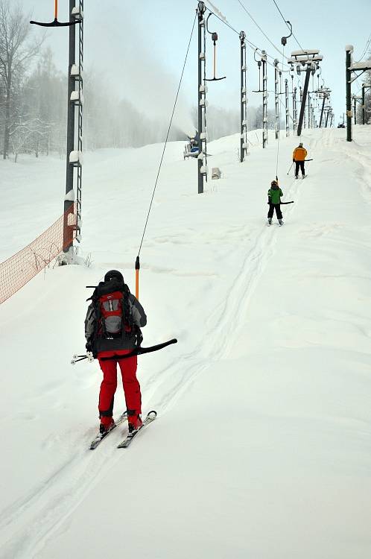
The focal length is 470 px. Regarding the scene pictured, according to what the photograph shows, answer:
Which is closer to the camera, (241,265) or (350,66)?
(241,265)

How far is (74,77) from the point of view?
1020 centimetres

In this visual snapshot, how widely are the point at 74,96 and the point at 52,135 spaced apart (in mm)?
50116

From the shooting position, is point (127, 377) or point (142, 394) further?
point (142, 394)

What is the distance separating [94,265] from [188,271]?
7.15 feet

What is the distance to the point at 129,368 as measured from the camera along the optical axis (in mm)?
4855

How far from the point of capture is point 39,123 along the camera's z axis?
52.9 m

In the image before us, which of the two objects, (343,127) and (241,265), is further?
(343,127)

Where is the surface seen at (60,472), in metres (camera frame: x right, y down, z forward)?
(-1.10, 1.70, 4.11)

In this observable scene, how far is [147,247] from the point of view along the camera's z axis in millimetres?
12672

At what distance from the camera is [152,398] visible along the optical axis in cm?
575

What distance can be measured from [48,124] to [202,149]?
38542 mm

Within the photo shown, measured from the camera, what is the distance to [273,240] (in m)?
13.6

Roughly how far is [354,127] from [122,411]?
157 feet

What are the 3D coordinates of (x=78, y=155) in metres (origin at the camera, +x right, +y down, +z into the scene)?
(-2.35, -2.73, 10.24)

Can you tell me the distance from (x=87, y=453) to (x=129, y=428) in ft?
1.70

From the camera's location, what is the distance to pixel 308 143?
123ft

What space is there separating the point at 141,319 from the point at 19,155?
46984mm

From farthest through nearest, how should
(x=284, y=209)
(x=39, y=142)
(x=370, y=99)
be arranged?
(x=370, y=99), (x=39, y=142), (x=284, y=209)

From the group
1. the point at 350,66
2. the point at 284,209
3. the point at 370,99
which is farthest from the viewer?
the point at 370,99

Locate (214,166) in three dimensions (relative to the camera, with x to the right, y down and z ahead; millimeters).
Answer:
(1975, -7575, 31234)

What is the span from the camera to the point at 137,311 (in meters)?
4.80

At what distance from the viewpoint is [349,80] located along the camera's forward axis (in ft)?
102
